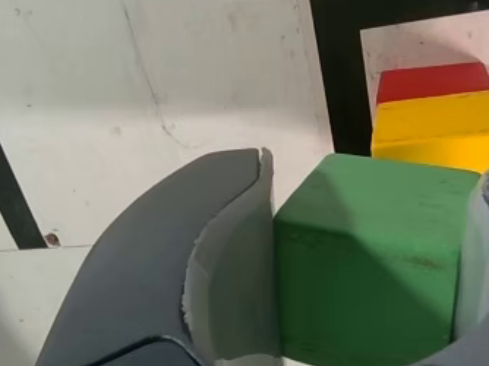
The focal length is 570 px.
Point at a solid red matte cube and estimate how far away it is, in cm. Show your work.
Pixel: (410, 84)
Edge pixels: (377, 88), (488, 73)
Apparent size = sqrt((488 - 377)**2 + (88 - 73)**2) = 112 px
Actual size ~ 4.0 cm
Distance from the camera = focal length * actual size / apparent size = 570 * 4.0 / 112 = 20.4 cm
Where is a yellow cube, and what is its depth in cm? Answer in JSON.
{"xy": [464, 129], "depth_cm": 16.5}
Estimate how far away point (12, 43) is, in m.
0.263
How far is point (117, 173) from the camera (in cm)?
28.6
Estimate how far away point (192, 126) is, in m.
0.265
